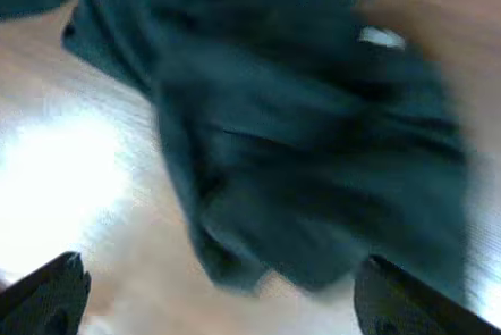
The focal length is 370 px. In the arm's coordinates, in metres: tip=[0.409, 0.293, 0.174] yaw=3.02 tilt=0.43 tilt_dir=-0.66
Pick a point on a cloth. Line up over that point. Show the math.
Cloth: at (312, 142)
Where the gripper would land: (313, 140)
Error right in the picture ≈ -0.001 m
Error up in the picture ≈ -0.002 m
Picture right, in the arm's axes = (cos(yaw), sin(yaw)) = (cos(3.02), sin(3.02)) = (-0.993, 0.121)
Picture up, in the arm's axes = (-sin(yaw), cos(yaw)) = (-0.121, -0.993)
Move = error right × picture right + error up × picture up = -0.001 × (-0.993, 0.121) + (-0.002) × (-0.121, -0.993) = (0.001, 0.002) m
Goal = tip + move = (0.409, 0.293) + (0.001, 0.002) = (0.410, 0.295) m
Length of the move = √(0.001² + 0.002²) = 0.002 m
Lined up already (within 0.02 m)? 0.002 < 0.02, so yes
